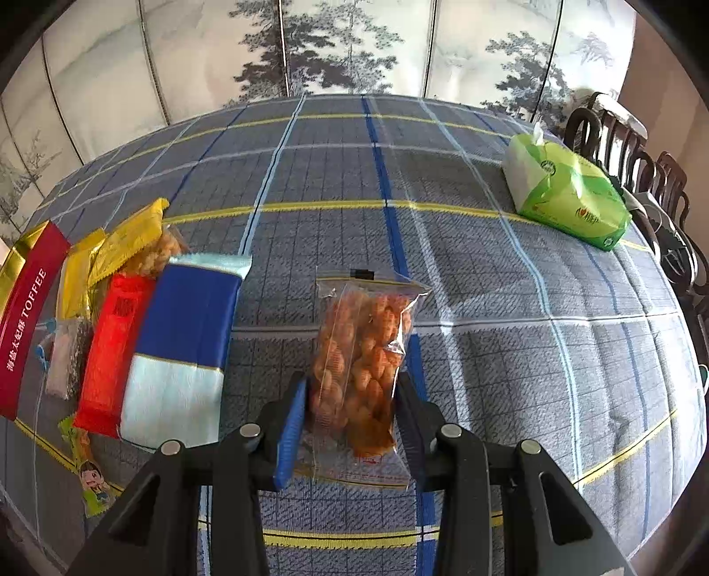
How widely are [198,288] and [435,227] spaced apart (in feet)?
0.549

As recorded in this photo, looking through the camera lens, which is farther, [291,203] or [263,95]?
[263,95]

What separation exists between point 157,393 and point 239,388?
44mm

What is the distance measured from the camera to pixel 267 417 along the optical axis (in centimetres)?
8.1

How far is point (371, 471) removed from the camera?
98 mm

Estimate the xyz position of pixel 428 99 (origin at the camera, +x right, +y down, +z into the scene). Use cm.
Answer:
(14.9, -38.7, 38.6)

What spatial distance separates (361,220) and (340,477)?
0.165m

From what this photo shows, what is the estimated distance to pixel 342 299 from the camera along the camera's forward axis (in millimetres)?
123

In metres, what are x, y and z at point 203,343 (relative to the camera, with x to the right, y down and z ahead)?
(-0.075, 0.019, 0.124)

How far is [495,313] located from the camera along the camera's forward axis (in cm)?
15.1

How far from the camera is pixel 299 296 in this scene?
159 millimetres

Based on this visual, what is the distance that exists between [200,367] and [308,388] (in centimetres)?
5.8

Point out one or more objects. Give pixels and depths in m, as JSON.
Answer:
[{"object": "blue-and-white packet", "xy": [182, 346], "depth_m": 0.119}, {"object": "plaid tablecloth", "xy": [510, 310], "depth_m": 0.152}]

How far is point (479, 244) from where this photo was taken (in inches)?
7.16

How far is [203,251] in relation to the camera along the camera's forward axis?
0.179 m

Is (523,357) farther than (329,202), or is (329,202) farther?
(329,202)

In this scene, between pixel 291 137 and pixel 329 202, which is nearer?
pixel 329 202

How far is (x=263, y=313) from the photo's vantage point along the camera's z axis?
0.501ft
